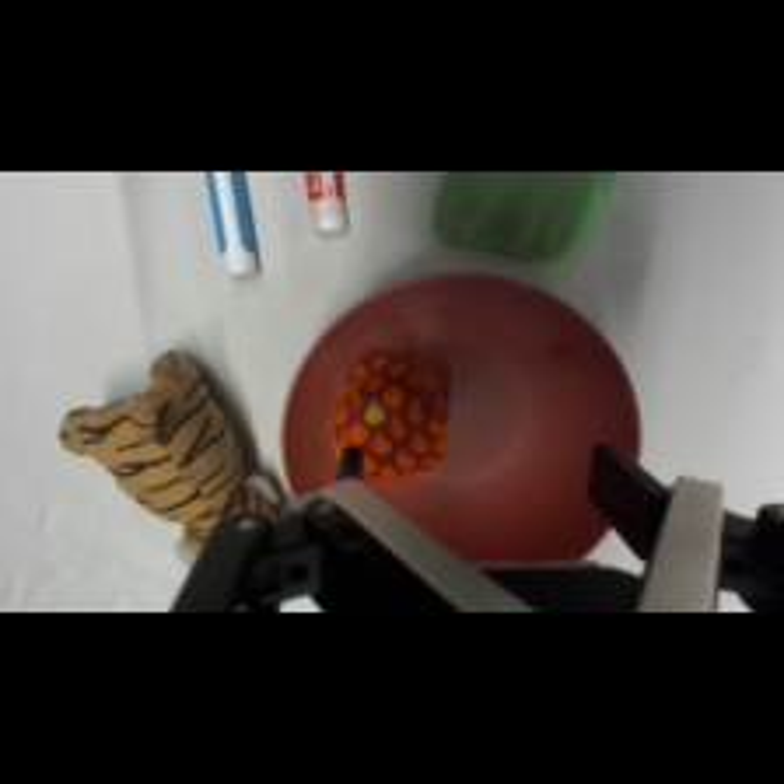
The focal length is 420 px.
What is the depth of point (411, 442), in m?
0.224
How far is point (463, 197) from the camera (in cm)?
20.0
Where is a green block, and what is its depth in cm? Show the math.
Pixel: (533, 215)
Edges: (435, 217), (600, 217)
Size in the image = 600 - 435 = 165 px
Real size ≈ 7.6 cm
Depth = focal length × real size / size in the image = 420 × 7.6 / 165 = 19.3 cm
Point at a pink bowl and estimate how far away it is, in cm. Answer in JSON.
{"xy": [533, 386], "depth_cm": 24.4}
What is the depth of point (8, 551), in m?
0.319
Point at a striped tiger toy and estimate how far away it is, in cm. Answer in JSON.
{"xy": [173, 449], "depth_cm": 21.2}
